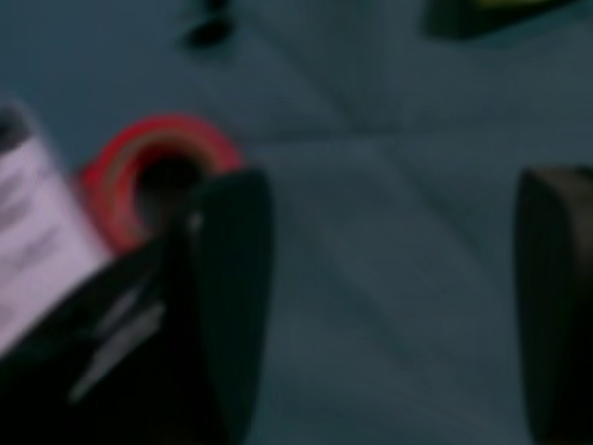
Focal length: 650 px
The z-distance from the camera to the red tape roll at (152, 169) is 23 centimetres.
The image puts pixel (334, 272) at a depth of 22 centimetres.
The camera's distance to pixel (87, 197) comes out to 22 centimetres.
